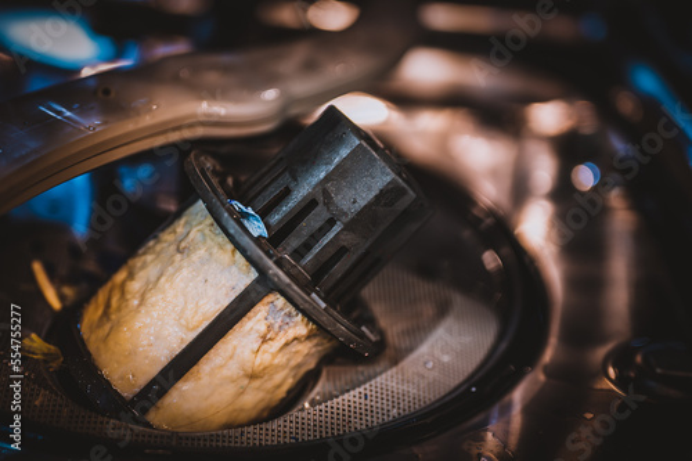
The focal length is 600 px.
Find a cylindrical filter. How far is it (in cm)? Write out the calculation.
Location: (252, 280)
Endpoints: (97, 402), (393, 158)
Size in pixels = sqrt((393 - 97)^2 + (402 - 158)^2) = 384 px
Physical size: about 12.0 cm
Depth = focal length * physical size / size in pixels = 600 * 12.0 / 384 = 18.8 cm
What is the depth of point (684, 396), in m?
0.208
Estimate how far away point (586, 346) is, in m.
0.230
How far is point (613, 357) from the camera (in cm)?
22.5
